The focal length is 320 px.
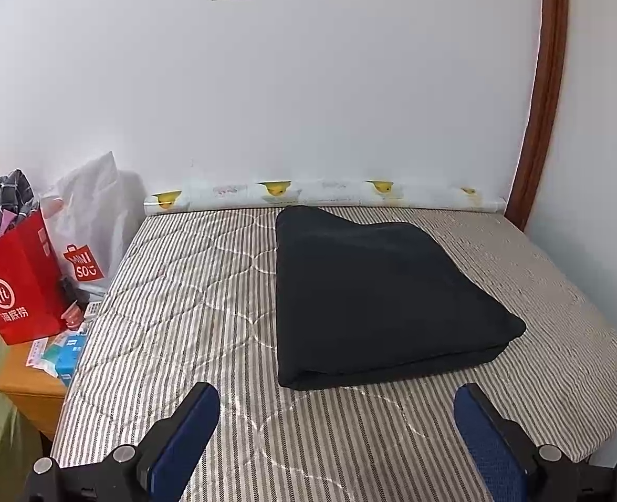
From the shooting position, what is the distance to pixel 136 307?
422 mm

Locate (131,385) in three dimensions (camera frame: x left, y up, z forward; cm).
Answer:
(20.9, -14.5, 31.1)

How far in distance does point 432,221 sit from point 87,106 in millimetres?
851

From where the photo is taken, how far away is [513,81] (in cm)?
65.2

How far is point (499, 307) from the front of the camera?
1.186 ft

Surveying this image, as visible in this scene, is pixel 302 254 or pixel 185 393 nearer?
pixel 185 393

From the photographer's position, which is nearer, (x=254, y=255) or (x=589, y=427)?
(x=589, y=427)

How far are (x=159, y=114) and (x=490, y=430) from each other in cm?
78.1

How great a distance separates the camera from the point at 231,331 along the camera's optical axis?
390mm

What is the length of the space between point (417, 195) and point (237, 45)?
0.539 m

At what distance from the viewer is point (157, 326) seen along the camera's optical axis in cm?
39.4

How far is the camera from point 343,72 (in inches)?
25.42

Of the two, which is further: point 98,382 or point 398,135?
point 398,135

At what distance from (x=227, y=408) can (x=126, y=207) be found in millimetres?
543

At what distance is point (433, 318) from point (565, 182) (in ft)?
2.179

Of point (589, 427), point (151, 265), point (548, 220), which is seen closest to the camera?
point (589, 427)

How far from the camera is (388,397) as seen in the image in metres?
0.308

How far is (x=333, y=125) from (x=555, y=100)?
60.4cm

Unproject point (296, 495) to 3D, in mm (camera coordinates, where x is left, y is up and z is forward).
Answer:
(15, -207, 220)

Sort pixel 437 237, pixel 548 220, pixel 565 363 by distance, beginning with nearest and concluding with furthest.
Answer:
1. pixel 565 363
2. pixel 437 237
3. pixel 548 220

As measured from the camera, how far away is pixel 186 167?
71.4cm

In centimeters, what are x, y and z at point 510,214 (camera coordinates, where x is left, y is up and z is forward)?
(-60.0, 13.0, 84.1)

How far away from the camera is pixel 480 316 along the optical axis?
1.144 ft
